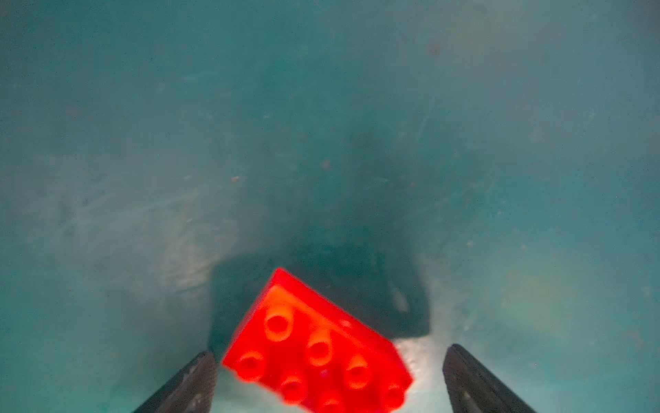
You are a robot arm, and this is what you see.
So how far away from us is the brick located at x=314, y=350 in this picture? The range from the camera to the brick located at x=314, y=350 is 8.1 cm.
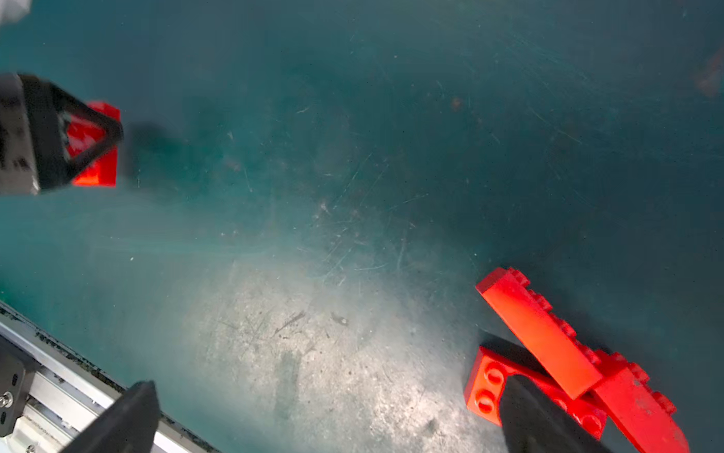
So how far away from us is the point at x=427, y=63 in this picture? The range from the camera to the point at x=427, y=63 is 25.0 cm.
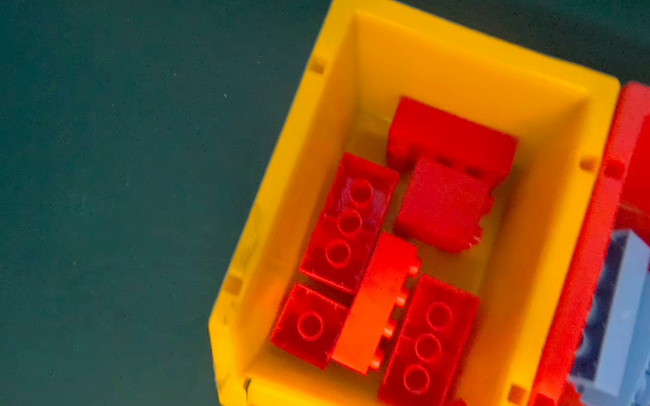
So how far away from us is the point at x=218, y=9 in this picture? The range from the camera to the point at x=218, y=9 is 27.8 cm.
